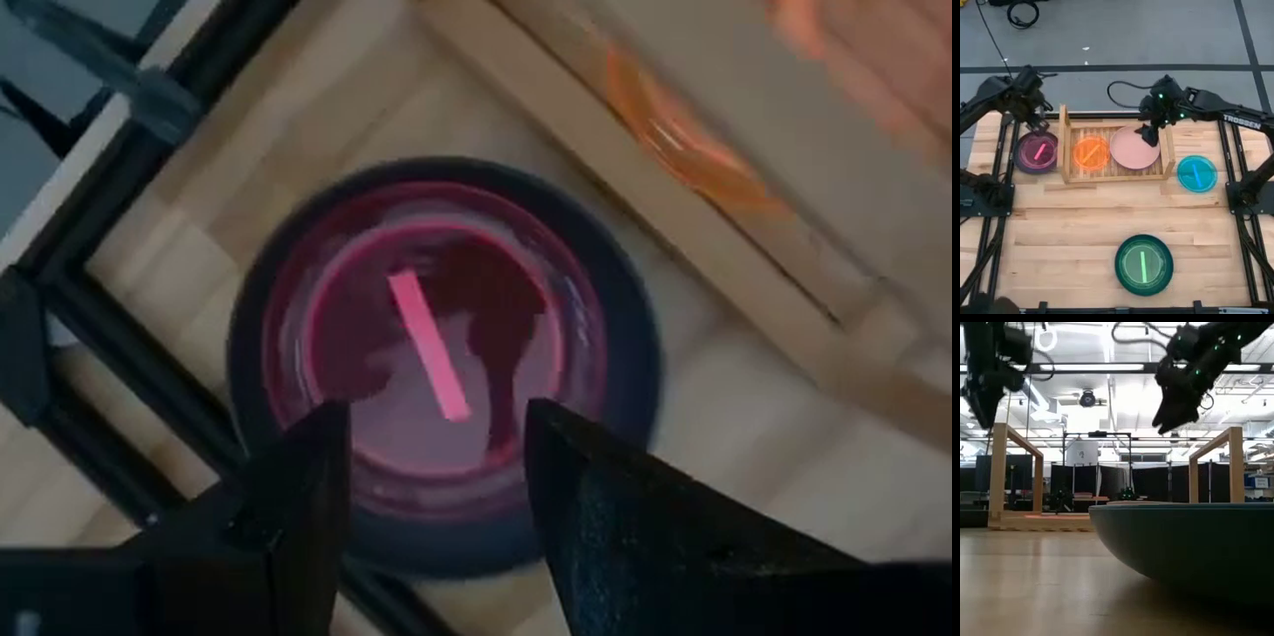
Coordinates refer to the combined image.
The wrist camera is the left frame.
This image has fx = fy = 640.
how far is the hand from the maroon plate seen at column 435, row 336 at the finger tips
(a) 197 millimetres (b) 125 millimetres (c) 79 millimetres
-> a
